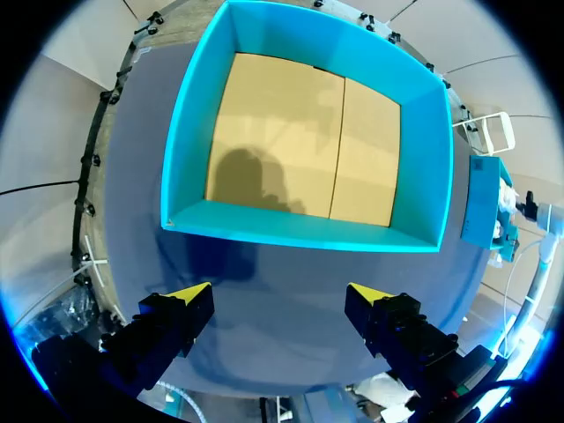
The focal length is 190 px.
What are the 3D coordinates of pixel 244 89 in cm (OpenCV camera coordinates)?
(-6.0, -21.1, 25.6)

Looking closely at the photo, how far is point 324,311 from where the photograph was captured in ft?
1.191

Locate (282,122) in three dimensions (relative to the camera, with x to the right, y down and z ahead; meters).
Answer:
(0.003, -0.151, 0.277)

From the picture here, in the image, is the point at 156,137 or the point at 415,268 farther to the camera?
the point at 415,268

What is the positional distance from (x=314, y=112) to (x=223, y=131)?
0.155 metres

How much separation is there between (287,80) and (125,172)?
13.31 inches

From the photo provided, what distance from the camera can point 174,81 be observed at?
23.2 cm

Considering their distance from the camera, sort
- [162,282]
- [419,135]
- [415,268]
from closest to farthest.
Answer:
[419,135]
[162,282]
[415,268]

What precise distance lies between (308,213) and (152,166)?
0.942ft

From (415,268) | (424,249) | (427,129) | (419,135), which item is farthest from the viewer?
(415,268)

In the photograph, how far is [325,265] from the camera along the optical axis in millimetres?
340

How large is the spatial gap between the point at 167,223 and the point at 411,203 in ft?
1.222

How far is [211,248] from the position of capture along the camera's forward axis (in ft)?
0.992

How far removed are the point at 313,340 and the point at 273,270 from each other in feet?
0.769

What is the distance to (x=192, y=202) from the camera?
0.728 ft

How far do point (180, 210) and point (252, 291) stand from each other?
21.6 cm

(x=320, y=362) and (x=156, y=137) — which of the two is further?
(x=320, y=362)

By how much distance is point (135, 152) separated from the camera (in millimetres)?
247

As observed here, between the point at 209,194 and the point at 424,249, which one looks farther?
the point at 209,194

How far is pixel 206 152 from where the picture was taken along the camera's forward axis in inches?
9.93

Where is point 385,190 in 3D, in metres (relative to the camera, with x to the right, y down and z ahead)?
(0.209, -0.050, 0.327)

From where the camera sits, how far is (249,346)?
1.174 ft

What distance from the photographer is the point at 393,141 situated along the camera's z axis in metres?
0.310
